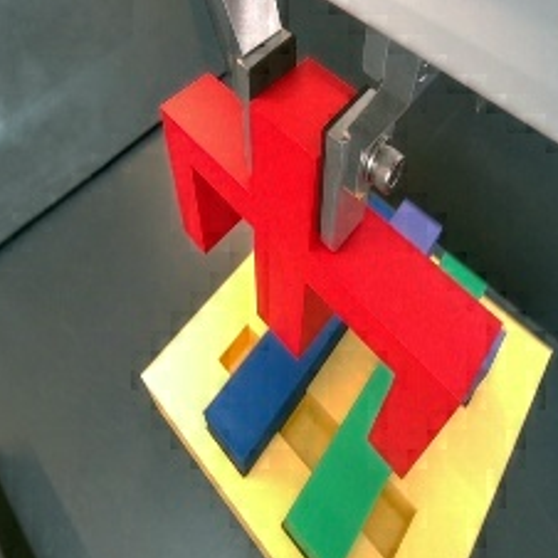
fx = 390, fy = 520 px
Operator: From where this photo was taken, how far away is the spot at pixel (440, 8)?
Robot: 2.6 inches
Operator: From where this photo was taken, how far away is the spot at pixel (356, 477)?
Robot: 9.3 inches
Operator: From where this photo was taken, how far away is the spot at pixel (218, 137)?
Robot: 6.7 inches
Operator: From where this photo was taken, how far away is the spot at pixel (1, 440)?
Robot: 12.8 inches
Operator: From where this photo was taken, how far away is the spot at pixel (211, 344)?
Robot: 12.0 inches
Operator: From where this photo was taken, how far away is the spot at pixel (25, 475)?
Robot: 12.3 inches
